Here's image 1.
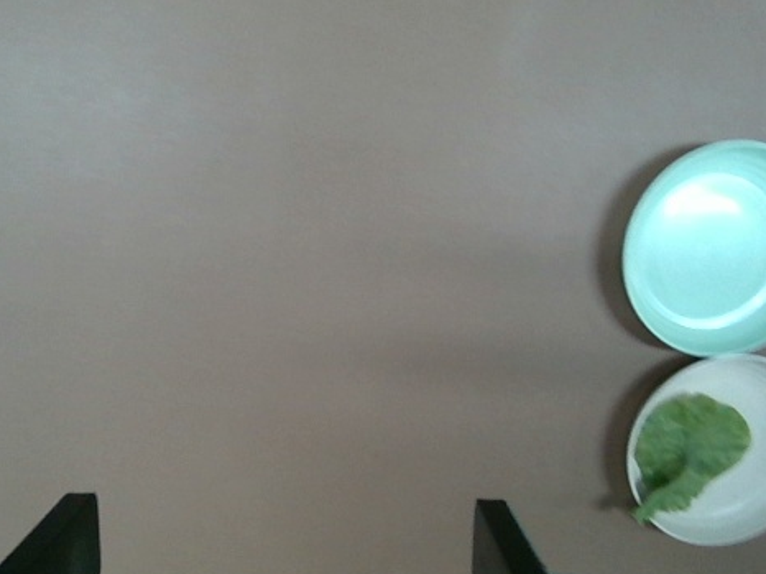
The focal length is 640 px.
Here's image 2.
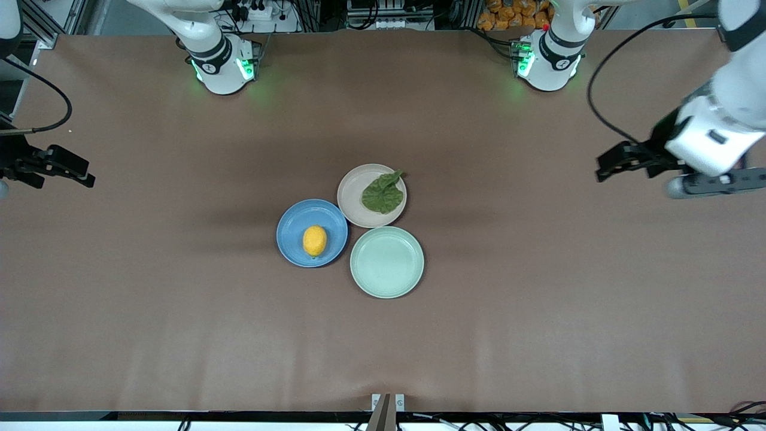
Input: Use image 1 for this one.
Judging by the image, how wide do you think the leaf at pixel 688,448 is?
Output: I'd put it at 11.4 cm.
